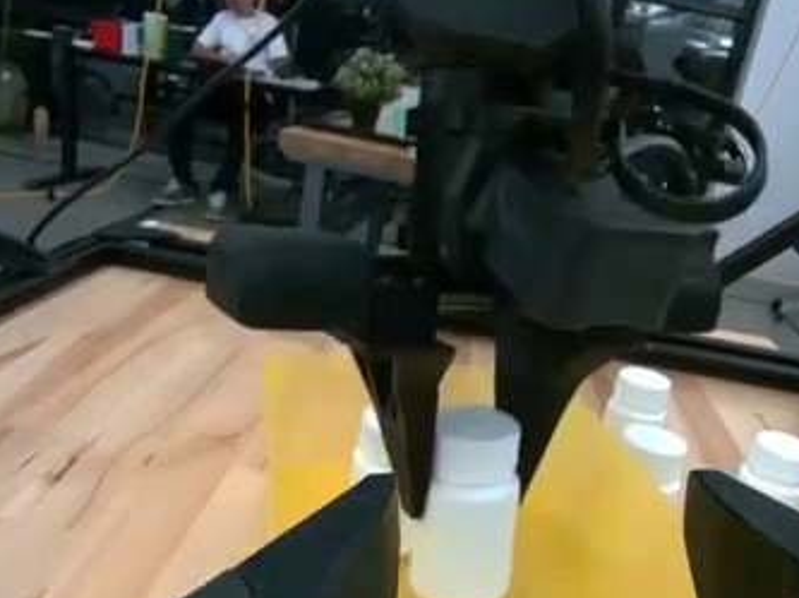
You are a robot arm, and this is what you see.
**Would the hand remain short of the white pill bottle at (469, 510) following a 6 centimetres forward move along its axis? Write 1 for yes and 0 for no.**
1

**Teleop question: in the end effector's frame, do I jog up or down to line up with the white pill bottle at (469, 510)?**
down

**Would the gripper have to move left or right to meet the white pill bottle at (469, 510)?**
left

